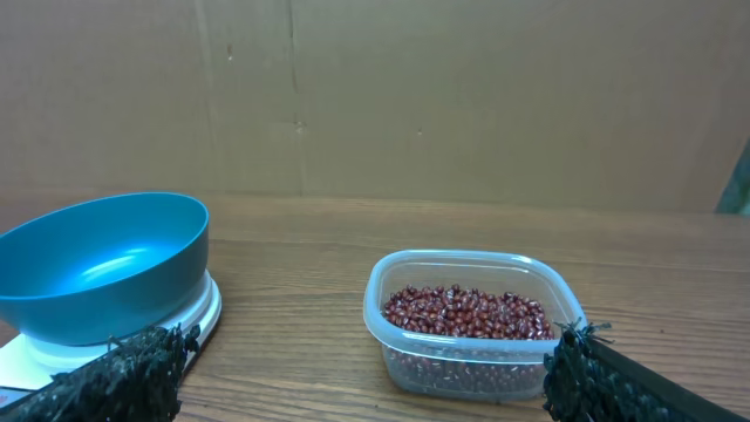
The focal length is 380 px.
<question>Fingertips to the white scale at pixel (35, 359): how far?</question>
<answer>32.9 centimeters</answer>
<question>Along the gripper's pointing direction, would the blue bowl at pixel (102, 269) lie beyond a 40 centimeters advance?</question>
<answer>no</answer>
<question>lateral delta fingertips to the blue bowl</question>
<answer>left 26.7 centimeters</answer>
